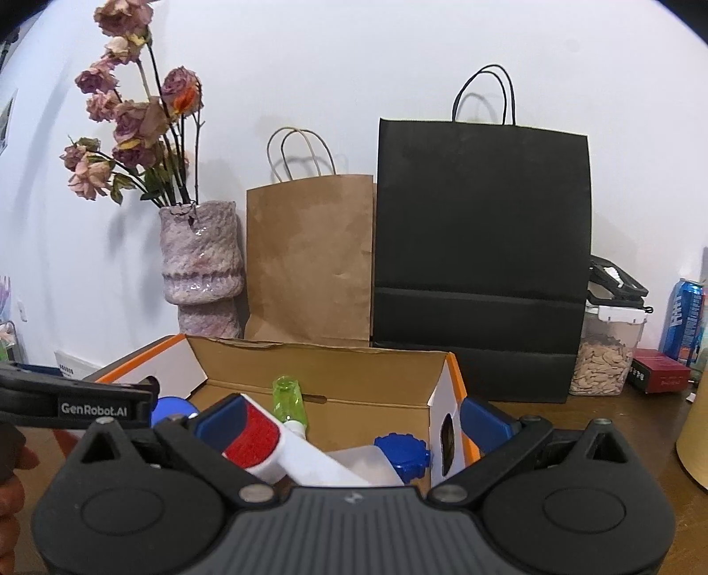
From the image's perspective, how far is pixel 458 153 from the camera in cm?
31.4

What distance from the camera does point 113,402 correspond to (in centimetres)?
12.0

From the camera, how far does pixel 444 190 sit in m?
0.328

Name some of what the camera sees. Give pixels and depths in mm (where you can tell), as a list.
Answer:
- blue-capped jar (403,449): 261 mm
- black paper bag (482,248): 332 mm
- seed jar (606,350): 324 mm
- blue can (686,323)
- red box (659,376)

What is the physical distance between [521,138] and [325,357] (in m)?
0.329

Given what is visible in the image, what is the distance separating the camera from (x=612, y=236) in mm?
374

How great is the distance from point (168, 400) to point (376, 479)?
19.8 cm

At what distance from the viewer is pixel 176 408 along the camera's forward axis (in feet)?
0.840

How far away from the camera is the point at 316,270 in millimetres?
424

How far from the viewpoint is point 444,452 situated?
23.2 centimetres

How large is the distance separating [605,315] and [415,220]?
251mm

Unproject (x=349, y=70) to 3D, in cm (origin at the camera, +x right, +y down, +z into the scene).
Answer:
(-0.9, -38.2, 39.8)

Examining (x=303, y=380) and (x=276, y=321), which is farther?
(x=276, y=321)

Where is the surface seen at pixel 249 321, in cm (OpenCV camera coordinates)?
(-16.5, 0.3, 49.6)

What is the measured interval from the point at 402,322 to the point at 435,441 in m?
0.146

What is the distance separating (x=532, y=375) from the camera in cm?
34.4

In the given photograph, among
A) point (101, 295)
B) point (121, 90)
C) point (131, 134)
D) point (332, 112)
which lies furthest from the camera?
point (101, 295)

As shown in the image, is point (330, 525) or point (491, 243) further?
point (491, 243)
